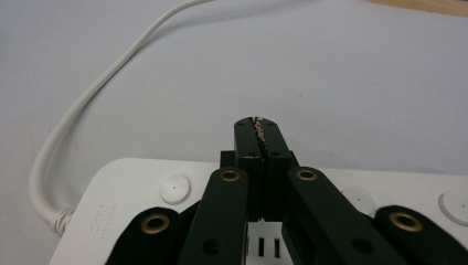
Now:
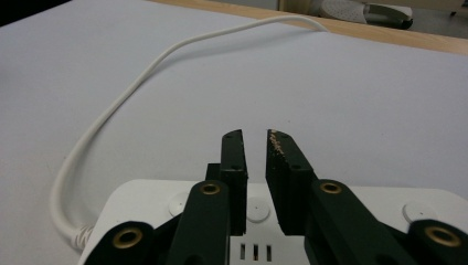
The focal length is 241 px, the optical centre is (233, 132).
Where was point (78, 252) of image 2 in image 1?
[59, 237]
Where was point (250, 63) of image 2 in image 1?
[257, 31]
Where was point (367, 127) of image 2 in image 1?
[388, 104]
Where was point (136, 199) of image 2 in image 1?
[123, 180]
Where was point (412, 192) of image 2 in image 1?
[448, 180]
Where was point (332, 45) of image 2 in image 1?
[350, 13]
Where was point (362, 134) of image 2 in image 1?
[383, 112]
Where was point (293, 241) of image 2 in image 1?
hidden
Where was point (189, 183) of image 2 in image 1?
[185, 164]
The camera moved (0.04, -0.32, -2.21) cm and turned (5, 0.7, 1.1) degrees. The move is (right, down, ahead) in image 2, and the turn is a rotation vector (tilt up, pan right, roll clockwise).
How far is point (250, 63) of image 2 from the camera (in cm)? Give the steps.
Same point in image 1: (257, 31)
Lens distortion: small
Without the rotation = (257, 31) rotated by (-5, -0.7, -1.1) degrees = (252, 55)
Parallax in y = 55 - 63 = -8 px, too small to triangulate
Depth ≈ 29.1 cm
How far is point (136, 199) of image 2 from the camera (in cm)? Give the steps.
Same point in image 1: (123, 180)
Lens distortion: small
Without the rotation = (123, 180) rotated by (-5, -0.7, -1.1) degrees = (118, 205)
Parallax in x = 118 - 136 = -18 px
Pixels from centre = 118 - 233 = -115 px
Depth = (focal length × move right - pixels from centre × move ahead) / parallax = (241 × 0.04 - (-115) × (-2.21)) / (-18) = (9.64 - 254.15) / (-18) = -244.51 / (-18) = 13.6 cm
